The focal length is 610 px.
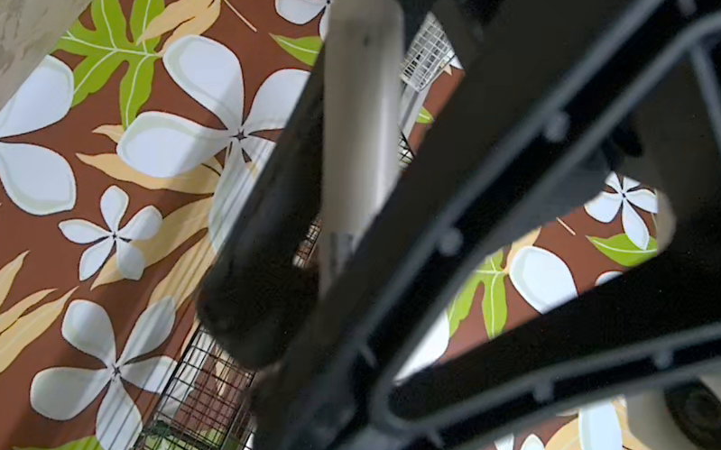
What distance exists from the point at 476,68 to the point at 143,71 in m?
0.71

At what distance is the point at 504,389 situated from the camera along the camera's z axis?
7.6 cm

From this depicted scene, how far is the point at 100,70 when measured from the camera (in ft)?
2.23

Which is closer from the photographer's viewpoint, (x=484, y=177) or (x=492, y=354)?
(x=484, y=177)

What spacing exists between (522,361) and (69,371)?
62.1 cm

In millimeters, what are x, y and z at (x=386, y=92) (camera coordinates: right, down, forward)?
(3, -17, 80)

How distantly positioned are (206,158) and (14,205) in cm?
20.3

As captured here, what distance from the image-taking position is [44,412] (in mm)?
594

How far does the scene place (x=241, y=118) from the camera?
729 millimetres

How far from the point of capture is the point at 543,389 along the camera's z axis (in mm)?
78

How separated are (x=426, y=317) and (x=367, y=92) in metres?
0.03

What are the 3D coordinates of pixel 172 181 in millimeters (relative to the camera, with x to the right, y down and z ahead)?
(-213, -48, 683)

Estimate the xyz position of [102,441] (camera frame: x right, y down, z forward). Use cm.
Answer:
(-24.7, 18.8, 60.6)

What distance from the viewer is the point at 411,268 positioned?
6.3 cm

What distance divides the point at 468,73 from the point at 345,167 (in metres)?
0.02

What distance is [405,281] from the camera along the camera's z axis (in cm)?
6.4

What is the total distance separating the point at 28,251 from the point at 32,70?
0.17 meters

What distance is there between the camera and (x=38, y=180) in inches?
24.86

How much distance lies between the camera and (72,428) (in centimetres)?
59.9
